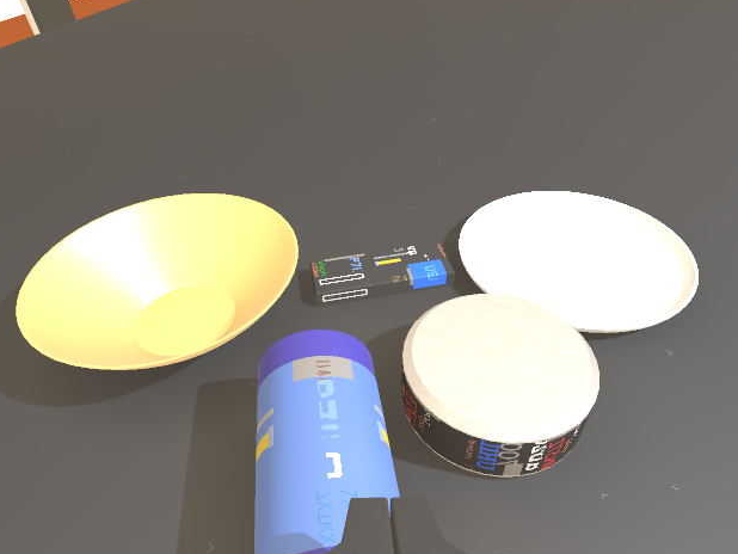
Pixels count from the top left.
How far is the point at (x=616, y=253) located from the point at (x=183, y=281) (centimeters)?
27
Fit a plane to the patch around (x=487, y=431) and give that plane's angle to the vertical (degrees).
44
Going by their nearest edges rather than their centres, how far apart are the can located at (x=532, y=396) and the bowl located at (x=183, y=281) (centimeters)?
6
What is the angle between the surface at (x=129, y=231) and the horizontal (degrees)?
47
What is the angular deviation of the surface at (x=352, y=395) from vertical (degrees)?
57
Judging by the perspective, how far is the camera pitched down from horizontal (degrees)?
40
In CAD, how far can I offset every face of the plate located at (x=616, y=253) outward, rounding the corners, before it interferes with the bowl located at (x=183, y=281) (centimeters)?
10
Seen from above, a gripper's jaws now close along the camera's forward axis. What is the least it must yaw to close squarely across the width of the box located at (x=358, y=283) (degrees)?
11
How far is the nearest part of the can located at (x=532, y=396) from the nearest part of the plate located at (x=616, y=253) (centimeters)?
1
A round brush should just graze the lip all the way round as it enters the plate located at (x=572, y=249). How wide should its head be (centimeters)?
13
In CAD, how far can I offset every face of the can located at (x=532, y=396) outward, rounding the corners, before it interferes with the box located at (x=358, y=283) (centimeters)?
4
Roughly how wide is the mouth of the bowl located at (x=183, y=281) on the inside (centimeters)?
14
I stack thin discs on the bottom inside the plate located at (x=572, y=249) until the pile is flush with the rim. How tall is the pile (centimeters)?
1
